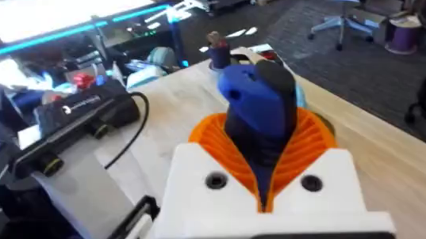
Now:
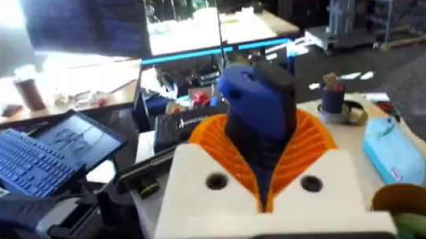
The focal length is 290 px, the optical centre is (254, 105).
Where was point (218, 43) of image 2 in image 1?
[88, 19]
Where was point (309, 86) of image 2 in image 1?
[200, 49]
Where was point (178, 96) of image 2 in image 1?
[55, 85]
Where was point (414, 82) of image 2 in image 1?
[291, 31]
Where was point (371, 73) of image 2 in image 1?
[255, 28]
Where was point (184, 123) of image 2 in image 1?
[71, 108]
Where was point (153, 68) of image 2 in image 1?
[9, 59]
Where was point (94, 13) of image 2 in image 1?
out of view
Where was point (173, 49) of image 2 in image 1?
[30, 32]
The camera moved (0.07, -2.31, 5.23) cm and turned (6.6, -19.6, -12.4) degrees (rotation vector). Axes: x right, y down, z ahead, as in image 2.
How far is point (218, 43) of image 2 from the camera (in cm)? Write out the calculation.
In image 1: (88, 19)
Lens distortion: small
Without the rotation = (88, 19) rotated by (-6.6, 19.6, 12.4) degrees = (219, 43)
Disparity in x = 219 - 218 = 1 px, too small to triangulate
Depth ~ 220.1 cm
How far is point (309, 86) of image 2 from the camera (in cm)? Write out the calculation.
In image 1: (200, 49)
Lens distortion: small
Without the rotation = (200, 49) rotated by (-6.6, 19.6, 12.4) degrees = (309, 84)
Disparity in y = 84 - 86 = -2 px, too small to triangulate
Depth ~ 319.7 cm
